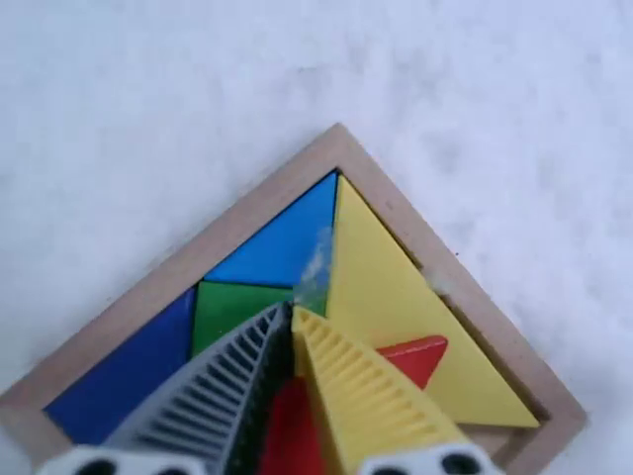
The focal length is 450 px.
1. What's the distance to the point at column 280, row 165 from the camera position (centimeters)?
13.7 centimeters
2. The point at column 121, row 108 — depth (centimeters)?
13.2 centimeters
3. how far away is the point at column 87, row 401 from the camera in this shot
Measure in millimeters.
117 millimeters
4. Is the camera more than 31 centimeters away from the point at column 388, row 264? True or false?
False
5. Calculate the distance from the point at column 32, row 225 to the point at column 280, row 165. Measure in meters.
0.072 meters
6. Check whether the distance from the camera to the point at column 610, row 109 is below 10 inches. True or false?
True
